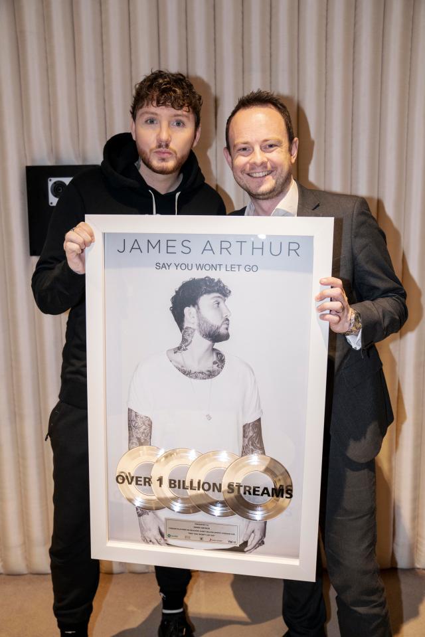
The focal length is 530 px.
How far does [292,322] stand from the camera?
127cm

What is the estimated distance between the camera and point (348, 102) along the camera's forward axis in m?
1.98

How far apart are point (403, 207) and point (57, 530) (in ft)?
5.48

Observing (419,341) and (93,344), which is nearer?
(93,344)

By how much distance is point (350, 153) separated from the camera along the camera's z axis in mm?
2031

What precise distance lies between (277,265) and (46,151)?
47.2 inches

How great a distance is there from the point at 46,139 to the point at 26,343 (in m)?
0.79

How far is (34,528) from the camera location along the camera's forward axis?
7.36 feet

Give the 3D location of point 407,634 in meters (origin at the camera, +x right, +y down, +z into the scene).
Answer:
(0.68, 1.10, 1.86)

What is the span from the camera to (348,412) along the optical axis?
1416 mm

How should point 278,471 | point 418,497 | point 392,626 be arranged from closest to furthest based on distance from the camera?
point 278,471 < point 392,626 < point 418,497

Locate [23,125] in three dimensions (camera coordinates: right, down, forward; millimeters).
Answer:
(-710, -726, 2002)

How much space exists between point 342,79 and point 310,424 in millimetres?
1335

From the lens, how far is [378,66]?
1.95 metres

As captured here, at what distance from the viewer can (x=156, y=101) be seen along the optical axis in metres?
1.49

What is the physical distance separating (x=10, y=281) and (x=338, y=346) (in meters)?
1.33

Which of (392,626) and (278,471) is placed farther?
(392,626)

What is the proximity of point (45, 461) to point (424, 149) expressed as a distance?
1940mm

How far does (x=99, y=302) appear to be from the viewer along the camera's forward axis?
1.31 m

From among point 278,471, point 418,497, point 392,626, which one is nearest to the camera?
point 278,471

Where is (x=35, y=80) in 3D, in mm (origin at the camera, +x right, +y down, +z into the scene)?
(-653, -879, 1966)

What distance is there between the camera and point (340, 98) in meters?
1.97

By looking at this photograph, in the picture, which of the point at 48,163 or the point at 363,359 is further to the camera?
the point at 48,163
